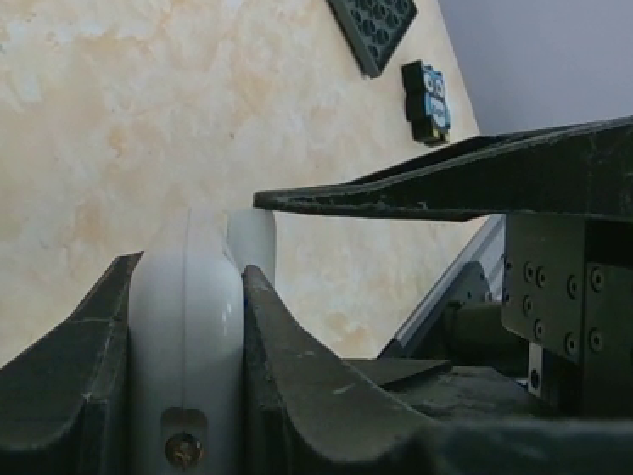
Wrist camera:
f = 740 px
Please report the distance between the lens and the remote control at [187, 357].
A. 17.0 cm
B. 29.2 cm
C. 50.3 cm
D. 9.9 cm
D
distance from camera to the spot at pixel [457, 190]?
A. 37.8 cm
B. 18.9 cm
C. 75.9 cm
B
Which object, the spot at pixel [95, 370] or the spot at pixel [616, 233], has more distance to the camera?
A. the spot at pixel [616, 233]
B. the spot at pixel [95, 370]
A
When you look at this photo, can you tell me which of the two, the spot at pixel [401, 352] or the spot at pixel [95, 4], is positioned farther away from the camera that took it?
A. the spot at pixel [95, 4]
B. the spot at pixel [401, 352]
B
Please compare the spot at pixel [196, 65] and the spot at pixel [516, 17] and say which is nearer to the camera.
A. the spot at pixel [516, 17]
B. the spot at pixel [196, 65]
B
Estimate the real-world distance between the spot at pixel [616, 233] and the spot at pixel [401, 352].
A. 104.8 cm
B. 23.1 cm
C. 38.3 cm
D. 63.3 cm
C
